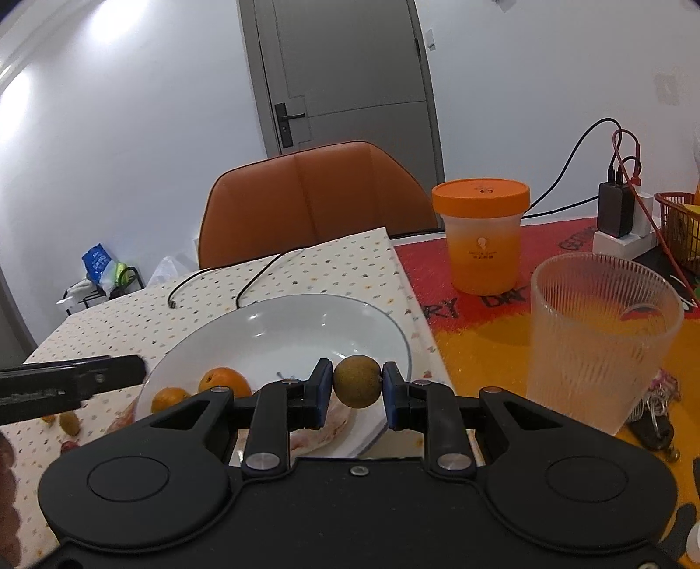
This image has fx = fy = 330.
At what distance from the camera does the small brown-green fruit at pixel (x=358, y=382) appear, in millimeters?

119 millimeters

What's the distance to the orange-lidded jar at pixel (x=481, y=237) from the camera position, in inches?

11 inches

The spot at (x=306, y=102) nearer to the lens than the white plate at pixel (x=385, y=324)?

no

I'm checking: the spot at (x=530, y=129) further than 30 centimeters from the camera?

yes

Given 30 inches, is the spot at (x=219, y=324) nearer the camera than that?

yes

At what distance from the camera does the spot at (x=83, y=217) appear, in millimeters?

1439 millimeters

